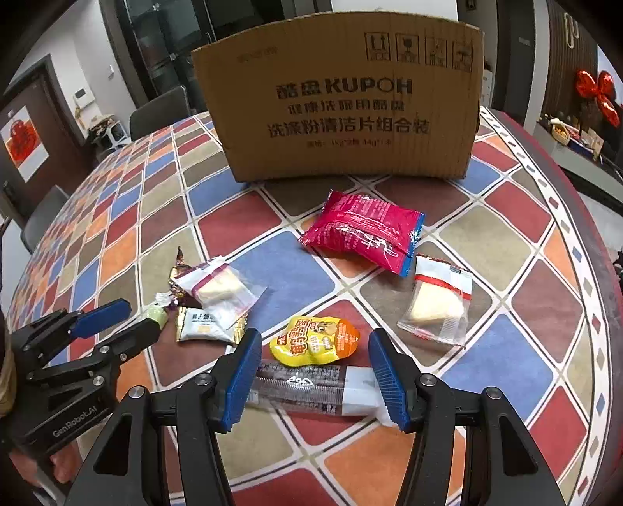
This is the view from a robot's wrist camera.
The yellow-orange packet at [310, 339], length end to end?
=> Estimated 0.045 m.
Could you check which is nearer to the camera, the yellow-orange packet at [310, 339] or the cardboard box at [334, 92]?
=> Closer: the yellow-orange packet
